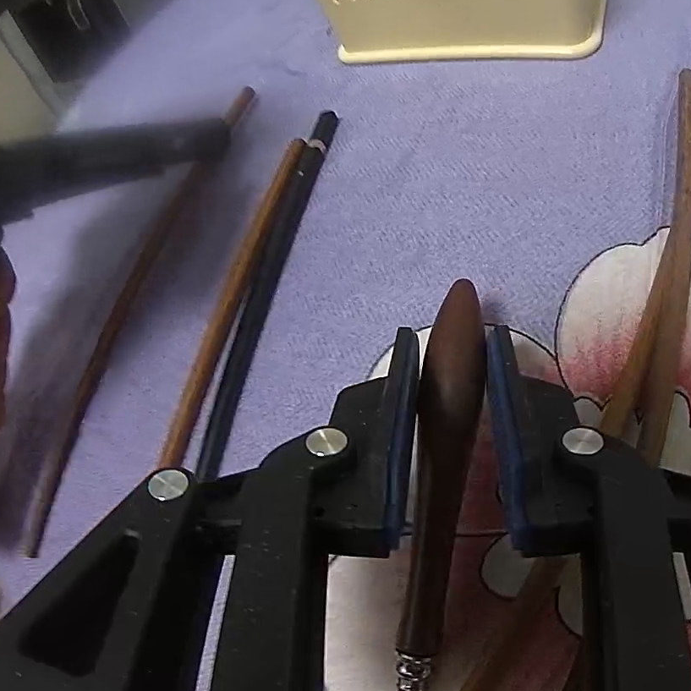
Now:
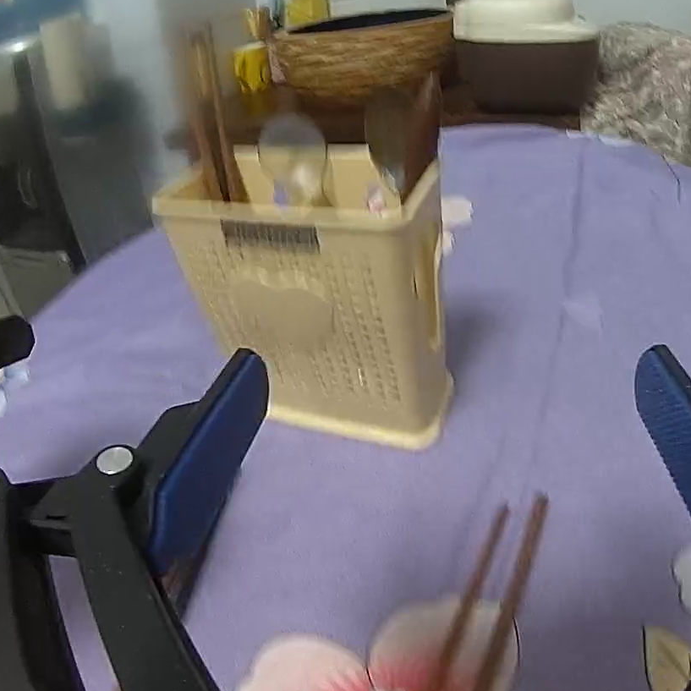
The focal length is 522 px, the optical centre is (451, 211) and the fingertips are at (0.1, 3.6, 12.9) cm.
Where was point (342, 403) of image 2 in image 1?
[473, 7]
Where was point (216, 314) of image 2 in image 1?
out of view
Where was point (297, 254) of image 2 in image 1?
out of view
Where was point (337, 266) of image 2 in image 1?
out of view
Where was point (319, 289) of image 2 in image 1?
out of view
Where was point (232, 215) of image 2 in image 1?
out of view
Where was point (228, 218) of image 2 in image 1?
out of view
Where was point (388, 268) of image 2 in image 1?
out of view
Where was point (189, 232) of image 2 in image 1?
out of view
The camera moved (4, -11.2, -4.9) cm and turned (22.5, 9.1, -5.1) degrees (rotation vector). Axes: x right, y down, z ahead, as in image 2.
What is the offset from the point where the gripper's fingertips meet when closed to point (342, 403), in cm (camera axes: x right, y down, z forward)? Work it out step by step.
In image 1: (473, 7)
Lens distortion: too large to triangulate
Depth ≈ 27.8 cm
Right of the camera ≈ -6.2 cm
Down from the camera ≈ 10.9 cm
From the fingertips = (right, down, depth) − fingertips = (-6.2, 10.9, 27.8) − (0.1, 3.6, 12.9) = (-6.3, 7.3, 14.9) cm
Is that point where the fingertips would close? no
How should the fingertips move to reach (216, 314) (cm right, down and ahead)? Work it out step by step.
In image 1: out of view, so can't triangulate
Depth ≈ 26.5 cm
Right of the camera ≈ -13.1 cm
Down from the camera ≈ 5.7 cm
From the fingertips = (right, down, depth) − fingertips = (-13.1, 5.7, 26.5) − (0.1, 3.6, 12.9) = (-13.2, 2.1, 13.6) cm
Is that point where the fingertips would close? no
